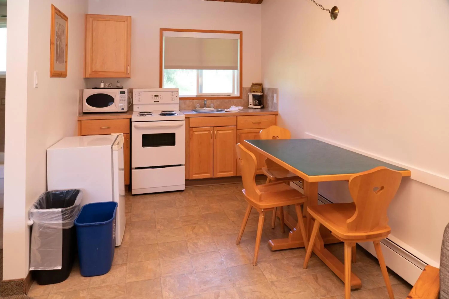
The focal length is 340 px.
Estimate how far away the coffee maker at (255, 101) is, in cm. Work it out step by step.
Opposite edges: (255, 92), (256, 108)
True span: about 22.5 cm
Span in the image = sqrt((256 - 255)^2 + (108 - 92)^2) = 16 px
Distance = focal length * true span / span in the image = 340 * 22.5 / 16 = 478.1 cm
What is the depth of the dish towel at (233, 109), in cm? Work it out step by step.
Opposite edges: (225, 109), (242, 109)
True span: about 22.5 cm
Span in the image = 242 - 225 = 17 px
Distance = focal length * true span / span in the image = 340 * 22.5 / 17 = 450.0 cm
